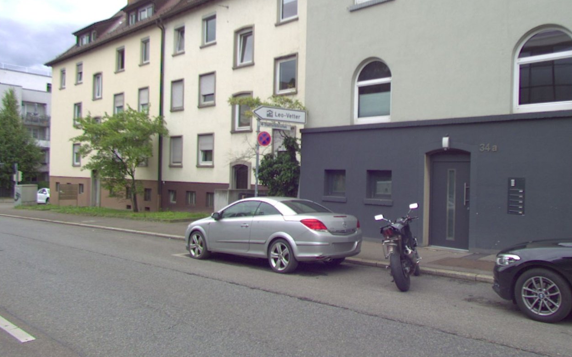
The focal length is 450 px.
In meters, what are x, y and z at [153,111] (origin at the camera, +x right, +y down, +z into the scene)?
(-7.49, -3.70, 26.44)

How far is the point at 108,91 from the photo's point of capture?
30718mm

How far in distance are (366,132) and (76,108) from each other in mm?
28927

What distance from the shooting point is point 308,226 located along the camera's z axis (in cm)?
806

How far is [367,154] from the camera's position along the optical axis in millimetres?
12009

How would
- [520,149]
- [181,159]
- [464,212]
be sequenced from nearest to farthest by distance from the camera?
[520,149] → [464,212] → [181,159]

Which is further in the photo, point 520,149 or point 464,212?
point 464,212

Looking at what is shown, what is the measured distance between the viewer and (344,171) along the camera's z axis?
12566 mm

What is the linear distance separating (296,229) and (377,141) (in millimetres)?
4610

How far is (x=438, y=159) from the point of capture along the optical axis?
10.8 m

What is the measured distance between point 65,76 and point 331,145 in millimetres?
30010

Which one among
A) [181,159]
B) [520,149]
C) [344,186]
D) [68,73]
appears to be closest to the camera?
[520,149]

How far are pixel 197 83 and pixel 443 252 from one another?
54.3ft

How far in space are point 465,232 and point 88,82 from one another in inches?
1177

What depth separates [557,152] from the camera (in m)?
8.64

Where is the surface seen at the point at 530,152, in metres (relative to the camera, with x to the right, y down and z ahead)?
(5.05, -0.53, 9.01)

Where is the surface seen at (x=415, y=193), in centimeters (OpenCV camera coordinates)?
(318, 35, 1089)

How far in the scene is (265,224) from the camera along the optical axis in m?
8.69

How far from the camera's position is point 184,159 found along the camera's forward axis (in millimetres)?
24037

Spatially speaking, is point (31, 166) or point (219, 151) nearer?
point (219, 151)

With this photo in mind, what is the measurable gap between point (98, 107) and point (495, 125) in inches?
1112

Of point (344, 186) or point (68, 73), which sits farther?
point (68, 73)

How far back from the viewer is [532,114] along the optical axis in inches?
351
